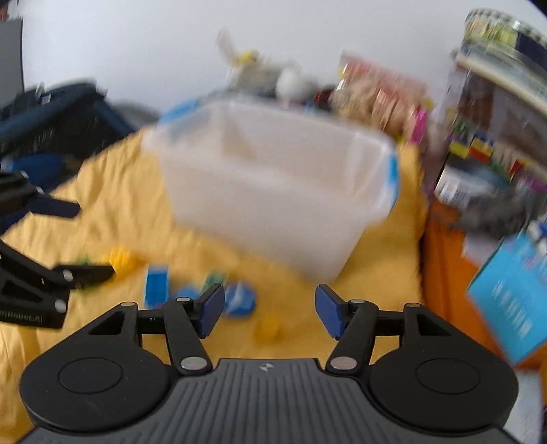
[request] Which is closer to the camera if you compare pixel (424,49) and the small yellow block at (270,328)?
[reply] small yellow block at (270,328)
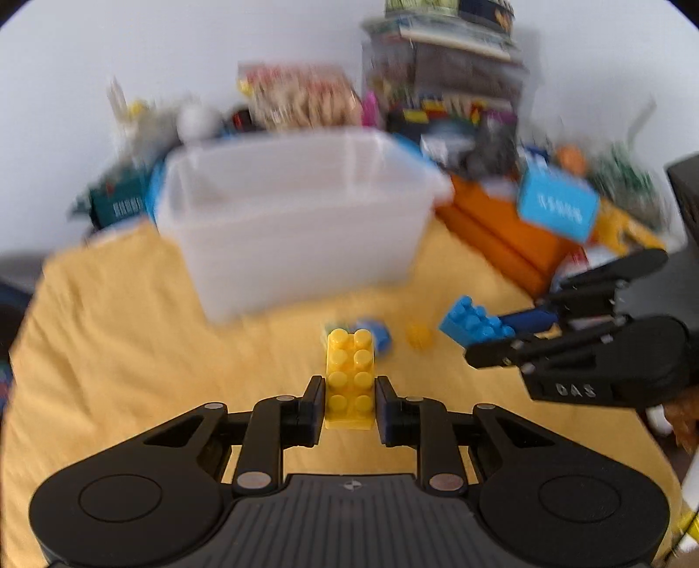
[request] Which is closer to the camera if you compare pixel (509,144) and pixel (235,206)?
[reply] pixel (235,206)
